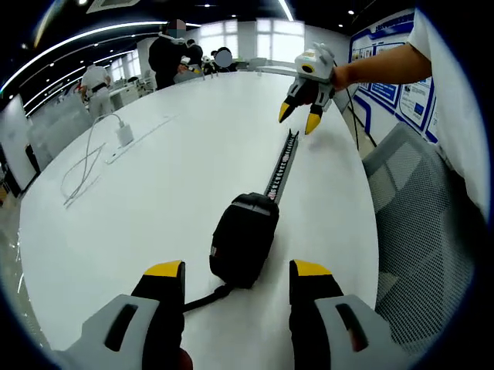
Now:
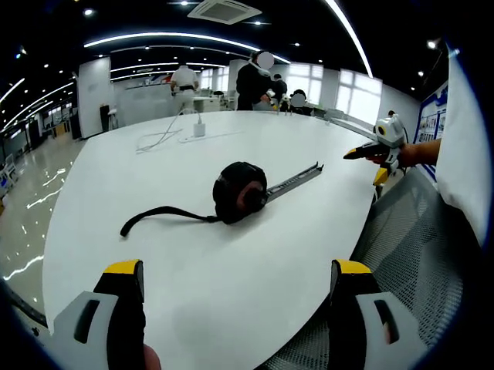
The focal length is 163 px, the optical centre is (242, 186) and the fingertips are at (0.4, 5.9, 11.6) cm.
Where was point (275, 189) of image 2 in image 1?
[271, 194]
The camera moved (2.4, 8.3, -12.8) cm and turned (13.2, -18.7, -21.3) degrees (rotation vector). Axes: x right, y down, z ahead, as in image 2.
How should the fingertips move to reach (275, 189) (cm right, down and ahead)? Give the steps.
Same point in image 1: (271, 194)
Lens distortion: small
With the camera's turn undone = (271, 194) rotated by (-13.2, 18.7, 21.3) degrees = (320, 259)
Parallax in y = 259 - 189 = 70 px
Pixels from centre = 259 - 186 = 73 px
Depth = (focal length * move down - pixels from centre * move ahead) / parallax = (163 * 8.3 - 73 * (-12.8)) / 70 = (1352.9 - (-934.4)) / 70 = 2287.3 / 70 = 32.7 cm
Right of the camera = (x - centre x) * depth / focal length = (275 - 242) * 32.7 / 163 = 6.6 cm
Down from the camera = (y - centre y) * depth / focal length = (189 - 186) * 32.7 / 163 = 0.6 cm
From the fingertips = (right, down, depth) - fingertips = (6.6, 0.6, 32.7) - (0.4, 5.9, 11.6) = (6.2, -5.3, 21.1) cm
Between the fingers? no
